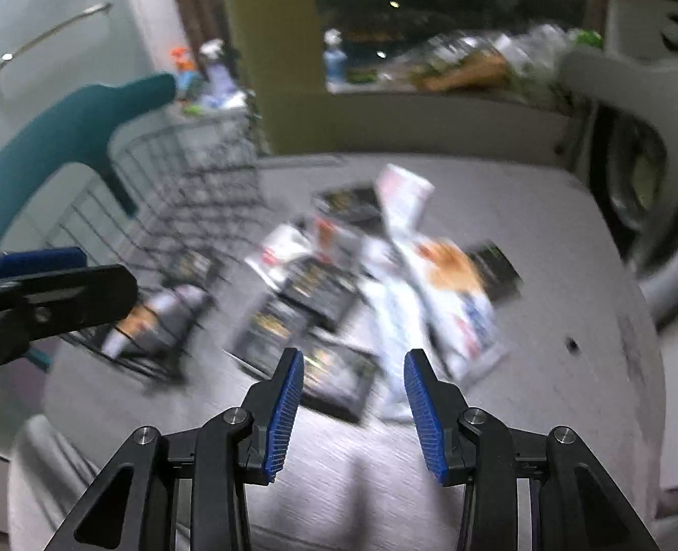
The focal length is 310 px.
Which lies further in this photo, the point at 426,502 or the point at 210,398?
the point at 210,398

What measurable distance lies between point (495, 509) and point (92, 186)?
1045 millimetres

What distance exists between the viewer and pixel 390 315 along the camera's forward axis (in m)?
0.225

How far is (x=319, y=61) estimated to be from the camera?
68.8 centimetres

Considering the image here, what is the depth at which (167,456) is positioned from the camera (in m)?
0.064

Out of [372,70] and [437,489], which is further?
[372,70]

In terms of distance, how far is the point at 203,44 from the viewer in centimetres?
83.9

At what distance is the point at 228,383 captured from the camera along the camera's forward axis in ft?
0.785

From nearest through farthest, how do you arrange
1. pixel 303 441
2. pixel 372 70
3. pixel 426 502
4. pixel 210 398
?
pixel 426 502 → pixel 303 441 → pixel 210 398 → pixel 372 70

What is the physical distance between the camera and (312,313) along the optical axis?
0.248 meters

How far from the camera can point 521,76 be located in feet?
2.071

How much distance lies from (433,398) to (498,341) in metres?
0.171

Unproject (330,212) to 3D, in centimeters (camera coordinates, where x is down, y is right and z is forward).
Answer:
(-5.7, -0.8, 27.7)

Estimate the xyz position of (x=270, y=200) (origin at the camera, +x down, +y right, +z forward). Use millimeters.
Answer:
(-94, -86, 377)

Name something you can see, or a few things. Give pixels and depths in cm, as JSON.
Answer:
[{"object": "packets", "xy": [332, 291], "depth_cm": 25.3}]

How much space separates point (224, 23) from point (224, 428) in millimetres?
1225

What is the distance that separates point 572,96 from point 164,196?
1054 millimetres

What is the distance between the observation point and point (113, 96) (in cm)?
34.5
